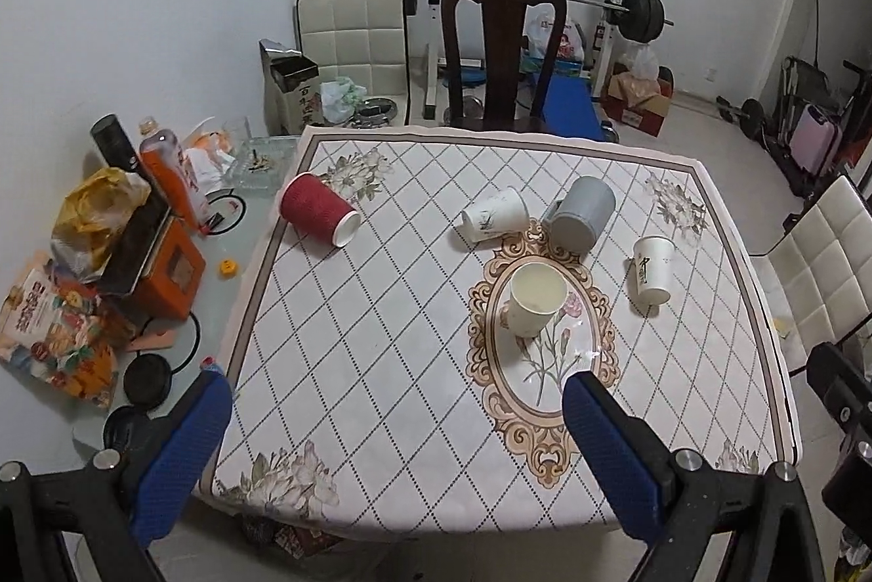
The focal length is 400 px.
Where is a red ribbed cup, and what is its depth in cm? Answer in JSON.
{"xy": [319, 209], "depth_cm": 60.9}
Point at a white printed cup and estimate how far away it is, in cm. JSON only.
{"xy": [495, 215], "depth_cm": 59.7}
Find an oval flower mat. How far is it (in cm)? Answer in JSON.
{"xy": [549, 395], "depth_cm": 47.9}
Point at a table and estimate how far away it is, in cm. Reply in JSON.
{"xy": [365, 349], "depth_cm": 53.6}
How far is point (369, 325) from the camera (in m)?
0.559
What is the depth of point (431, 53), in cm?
232.6
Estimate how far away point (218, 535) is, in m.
0.553
